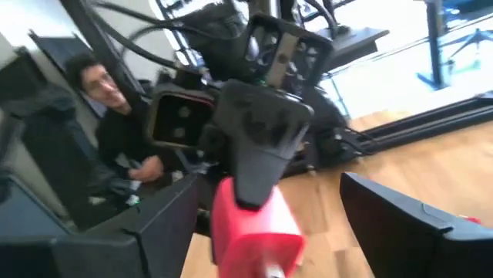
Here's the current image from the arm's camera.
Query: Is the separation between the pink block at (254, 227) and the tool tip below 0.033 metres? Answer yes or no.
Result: Yes.
